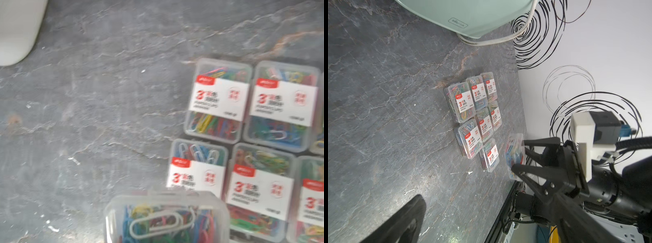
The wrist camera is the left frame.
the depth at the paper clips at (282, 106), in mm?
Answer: 176mm.
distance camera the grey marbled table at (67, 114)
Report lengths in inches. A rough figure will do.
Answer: 10in.
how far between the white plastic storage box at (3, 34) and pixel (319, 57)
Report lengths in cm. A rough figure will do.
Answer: 32cm.
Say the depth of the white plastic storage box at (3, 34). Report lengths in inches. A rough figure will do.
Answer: 9in.
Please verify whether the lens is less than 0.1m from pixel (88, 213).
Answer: No.
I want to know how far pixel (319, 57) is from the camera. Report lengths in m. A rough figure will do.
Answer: 0.20m.
